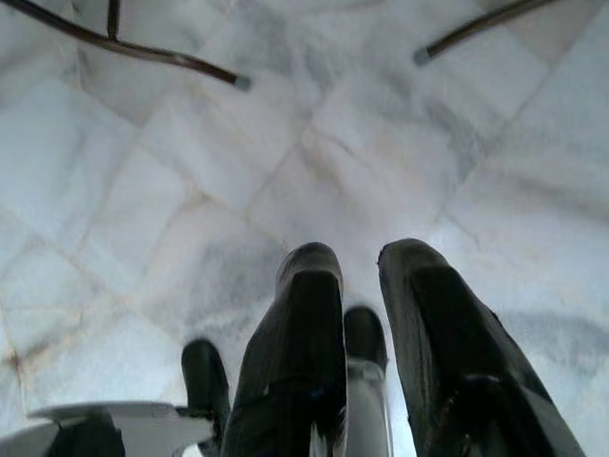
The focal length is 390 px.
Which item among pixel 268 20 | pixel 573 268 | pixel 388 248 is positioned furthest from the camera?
pixel 268 20

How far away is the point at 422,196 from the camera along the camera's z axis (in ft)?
2.17

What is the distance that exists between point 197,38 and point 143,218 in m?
0.38

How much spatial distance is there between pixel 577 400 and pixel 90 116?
3.393 feet

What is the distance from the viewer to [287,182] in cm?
70.3

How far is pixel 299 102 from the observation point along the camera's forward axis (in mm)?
723

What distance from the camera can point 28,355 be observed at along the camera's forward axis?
74.4cm

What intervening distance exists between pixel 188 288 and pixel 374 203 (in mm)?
370

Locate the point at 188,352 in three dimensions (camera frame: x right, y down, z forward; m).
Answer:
(-0.192, 0.218, 0.651)

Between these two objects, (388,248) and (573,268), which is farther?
(573,268)

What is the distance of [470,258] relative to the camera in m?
0.64

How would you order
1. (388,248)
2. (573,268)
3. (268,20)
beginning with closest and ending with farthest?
(388,248)
(573,268)
(268,20)

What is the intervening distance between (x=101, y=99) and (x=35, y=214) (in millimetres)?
274

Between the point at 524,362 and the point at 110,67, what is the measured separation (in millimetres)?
948

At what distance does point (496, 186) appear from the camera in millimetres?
648

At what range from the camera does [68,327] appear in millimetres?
737

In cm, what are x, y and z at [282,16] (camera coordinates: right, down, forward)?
(-3.9, -40.9, 75.3)

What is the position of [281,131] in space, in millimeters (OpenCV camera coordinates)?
(-39, -173, 719)

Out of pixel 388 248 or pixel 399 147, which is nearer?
pixel 388 248

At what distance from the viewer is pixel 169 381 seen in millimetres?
690

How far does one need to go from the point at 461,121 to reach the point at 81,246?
756mm

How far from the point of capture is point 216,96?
0.75 meters

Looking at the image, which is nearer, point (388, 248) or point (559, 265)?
point (388, 248)
